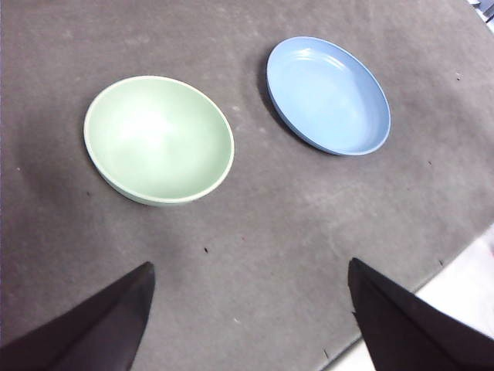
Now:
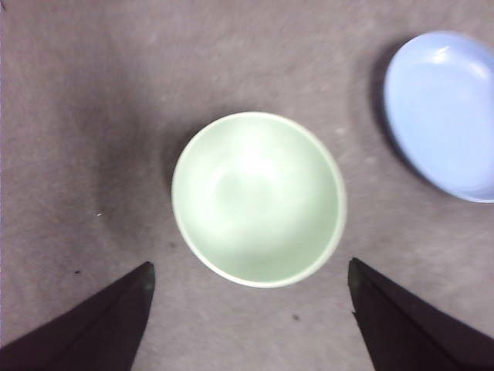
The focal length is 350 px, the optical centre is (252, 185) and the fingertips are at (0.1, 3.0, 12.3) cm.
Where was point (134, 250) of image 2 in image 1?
[54, 199]
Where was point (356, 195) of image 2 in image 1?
[252, 156]
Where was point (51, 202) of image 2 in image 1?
out of view
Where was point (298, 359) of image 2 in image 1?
[211, 283]
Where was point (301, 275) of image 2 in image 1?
[199, 194]
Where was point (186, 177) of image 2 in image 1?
[96, 127]
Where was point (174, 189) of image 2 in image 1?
[87, 137]
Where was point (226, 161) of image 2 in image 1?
[133, 118]
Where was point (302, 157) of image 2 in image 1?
[199, 112]
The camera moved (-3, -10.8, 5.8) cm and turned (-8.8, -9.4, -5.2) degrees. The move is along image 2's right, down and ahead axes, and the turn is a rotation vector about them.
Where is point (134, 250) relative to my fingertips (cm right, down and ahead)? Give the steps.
In image 1: (54, 199)
Lens distortion: small
Without the rotation = (54, 199) rotated by (8.8, 9.4, 5.2) degrees = (124, 132)
Parallax in y = 132 − 250 = -118 px
Pixels from centre = 132 − 185 = -53 px
Depth = (focal length × move down − pixels from centre × move ahead) / parallax = (350 × (-10.8) − (-53) × 5.8) / (-118) = (-3780 − (-307.4)) / (-118) = -3472.6 / (-118) = 29.4 cm
Right of the camera = (x − centre x) × depth / focal length = (134 − 252) × 29.4 / 350 = -9.9 cm
Down from the camera = (y − centre y) × depth / focal length = (250 − 185) × 29.4 / 350 = 5.5 cm
Offset = (right, down, depth) − fingertips = (-9.9, 5.5, 29.4) − (0.1, 3.0, 12.3) = (-10.0, 2.5, 17.1) cm
Between the fingers? no
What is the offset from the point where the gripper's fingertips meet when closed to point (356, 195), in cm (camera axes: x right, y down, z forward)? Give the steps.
In image 1: (252, 156)
Lens distortion: small
Without the rotation = (252, 156) rotated by (8.8, 9.4, 5.2) degrees = (316, 103)
Parallax in y = 103 − 195 = -92 px
Pixels from centre = 103 − 185 = -82 px
Depth = (focal length × move down − pixels from centre × move ahead) / parallax = (350 × (-10.8) − (-82) × 5.8) / (-92) = (-3780 − (-475.6)) / (-92) = -3304.4 / (-92) = 35.9 cm
Right of the camera = (x − centre x) × depth / focal length = (356 − 252) × 35.9 / 350 = 10.7 cm
Down from the camera = (y − centre y) × depth / focal length = (195 − 185) × 35.9 / 350 = 1.0 cm
Offset = (right, down, depth) − fingertips = (10.7, 1.0, 35.9) − (0.1, 3.0, 12.3) = (10.6, -2.0, 23.6) cm
Between the fingers? no
